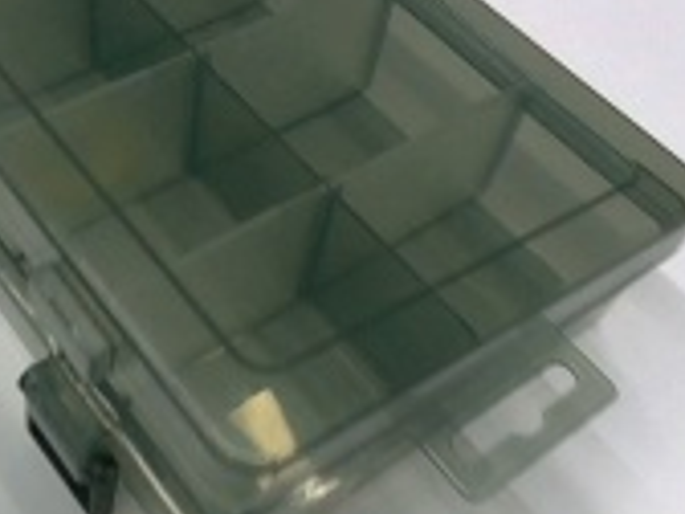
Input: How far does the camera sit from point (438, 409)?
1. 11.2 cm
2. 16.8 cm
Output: 2
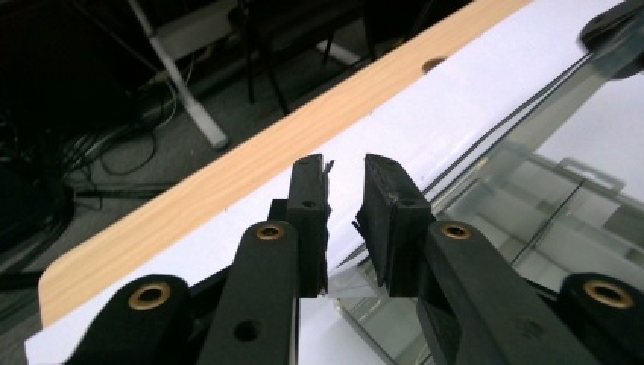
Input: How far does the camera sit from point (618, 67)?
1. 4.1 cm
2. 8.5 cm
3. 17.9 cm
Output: 3
